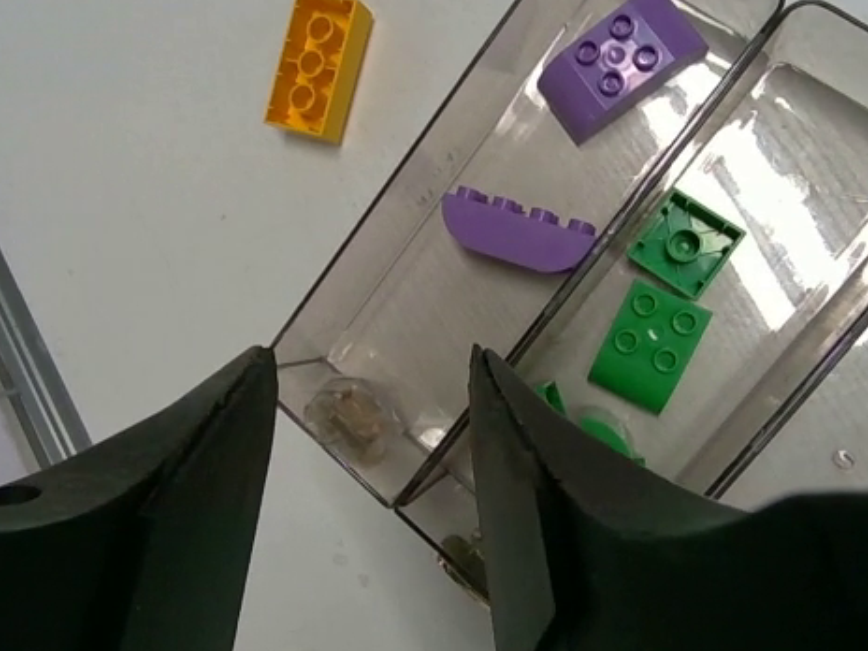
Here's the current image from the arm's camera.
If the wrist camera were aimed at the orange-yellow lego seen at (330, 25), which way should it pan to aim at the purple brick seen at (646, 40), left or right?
right

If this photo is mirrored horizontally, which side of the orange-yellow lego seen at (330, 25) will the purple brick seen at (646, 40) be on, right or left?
left

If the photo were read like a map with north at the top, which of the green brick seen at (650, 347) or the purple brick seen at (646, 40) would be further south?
the green brick

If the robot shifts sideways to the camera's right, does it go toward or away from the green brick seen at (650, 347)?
toward

